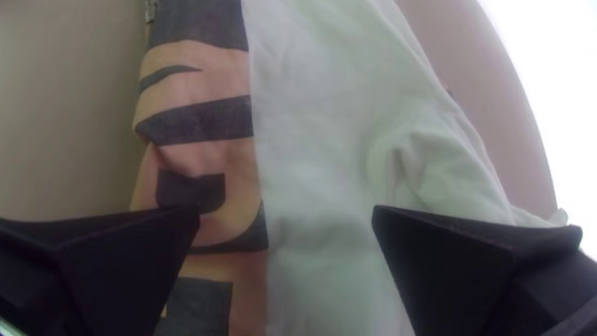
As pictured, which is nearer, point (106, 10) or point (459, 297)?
point (459, 297)

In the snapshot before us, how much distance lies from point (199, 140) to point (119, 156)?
7.5 centimetres

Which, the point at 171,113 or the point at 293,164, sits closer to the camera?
the point at 171,113

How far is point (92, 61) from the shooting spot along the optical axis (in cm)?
14.0

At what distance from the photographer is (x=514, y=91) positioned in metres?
0.238

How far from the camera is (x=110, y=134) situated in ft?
0.453

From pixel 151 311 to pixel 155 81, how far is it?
3.62 inches

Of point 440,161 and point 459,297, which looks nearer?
point 459,297

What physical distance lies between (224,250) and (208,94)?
0.062 metres

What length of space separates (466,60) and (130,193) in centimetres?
29.3

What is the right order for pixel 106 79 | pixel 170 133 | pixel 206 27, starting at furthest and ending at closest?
pixel 106 79 → pixel 206 27 → pixel 170 133

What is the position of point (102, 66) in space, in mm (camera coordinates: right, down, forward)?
(-128, -63, 142)

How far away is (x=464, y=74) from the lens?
21.6cm

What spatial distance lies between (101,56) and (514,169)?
1.169 ft

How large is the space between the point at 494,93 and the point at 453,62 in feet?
0.197

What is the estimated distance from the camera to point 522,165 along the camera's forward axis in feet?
0.718

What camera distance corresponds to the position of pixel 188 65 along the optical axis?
0.112m

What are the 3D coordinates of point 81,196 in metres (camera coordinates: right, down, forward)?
(-0.125, 0.020, 0.128)

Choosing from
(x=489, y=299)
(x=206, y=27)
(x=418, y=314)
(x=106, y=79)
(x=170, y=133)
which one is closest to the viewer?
(x=489, y=299)

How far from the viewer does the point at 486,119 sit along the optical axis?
0.213 metres

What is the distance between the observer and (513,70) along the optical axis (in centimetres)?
24.7

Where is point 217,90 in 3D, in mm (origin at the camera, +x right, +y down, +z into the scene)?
(-33, -31, 109)

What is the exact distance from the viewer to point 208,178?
10.2 centimetres
